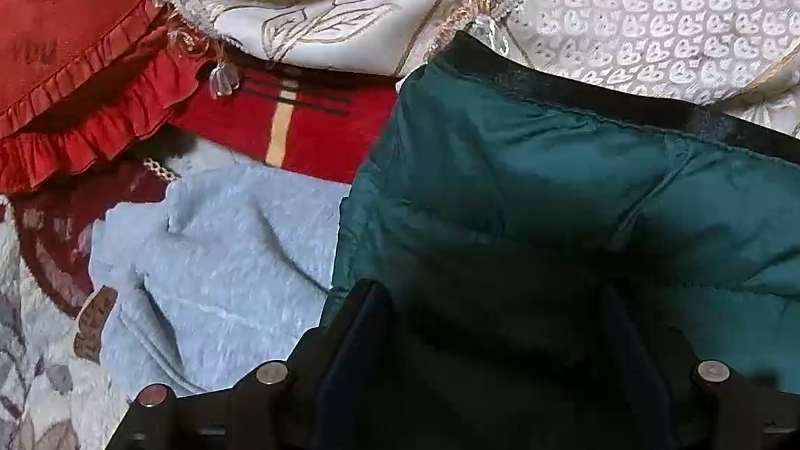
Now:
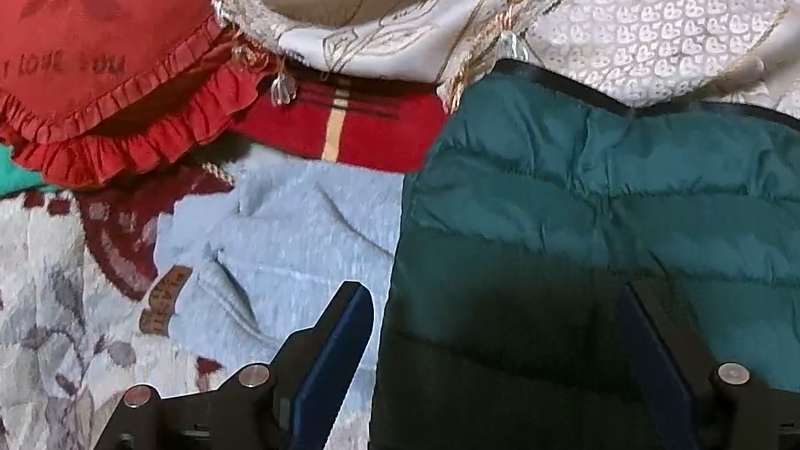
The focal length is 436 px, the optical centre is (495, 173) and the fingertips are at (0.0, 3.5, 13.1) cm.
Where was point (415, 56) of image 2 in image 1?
[369, 44]
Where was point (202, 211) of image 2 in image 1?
[134, 221]
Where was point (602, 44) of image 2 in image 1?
[603, 36]
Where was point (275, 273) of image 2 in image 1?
[199, 310]
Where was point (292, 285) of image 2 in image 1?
[219, 325]
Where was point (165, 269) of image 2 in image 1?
[97, 287]
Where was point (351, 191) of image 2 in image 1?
[291, 207]
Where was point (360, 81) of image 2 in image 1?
[307, 72]
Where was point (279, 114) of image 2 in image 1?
[221, 106]
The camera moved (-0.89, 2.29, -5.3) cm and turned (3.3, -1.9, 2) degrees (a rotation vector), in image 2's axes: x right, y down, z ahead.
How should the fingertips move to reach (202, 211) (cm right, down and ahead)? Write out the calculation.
Match in image 1: (134, 221)
Lens distortion: too large to triangulate
Estimated depth: about 24.8 cm
Right of the camera: about -20.1 cm
Down from the camera: about 2.6 cm
Offset = (right, down, depth) - fingertips = (-20.1, 2.6, 24.8) - (0.0, 3.5, 13.1) = (-20.1, -0.9, 11.7) cm
Would the fingertips close on that exact spot? no
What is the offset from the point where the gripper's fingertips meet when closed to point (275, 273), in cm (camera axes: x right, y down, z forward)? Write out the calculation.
Match in image 1: (199, 310)
Lens distortion: too large to triangulate
Estimated depth: about 21.9 cm
Right of the camera: about -12.5 cm
Down from the camera: about 5.6 cm
Offset = (right, down, depth) - fingertips = (-12.5, 5.6, 21.9) - (0.0, 3.5, 13.1) = (-12.5, 2.1, 8.8) cm
Would the fingertips close on that exact spot? no
